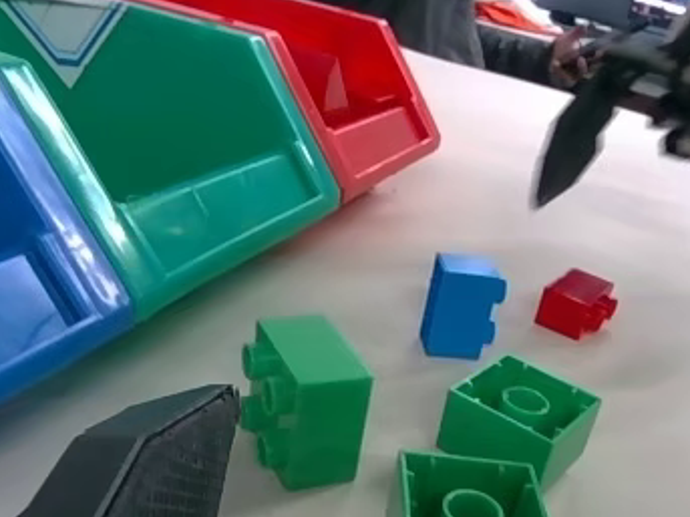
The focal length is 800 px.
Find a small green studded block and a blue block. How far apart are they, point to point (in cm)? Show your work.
Small green studded block: pixel (304, 409), depth ≈ 18.4 cm
Blue block: pixel (465, 288), depth ≈ 25.9 cm
Gap across the image ≈ 5.2 cm
Depth gap = 25.9 - 18.4 = 7.5 cm
Straight-line distance = √(gap across the image² + depth gap²) = √(5.2² + 7.5²) = 9.1 cm
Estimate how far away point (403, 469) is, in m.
0.17
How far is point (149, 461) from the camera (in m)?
0.07
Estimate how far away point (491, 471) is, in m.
0.18
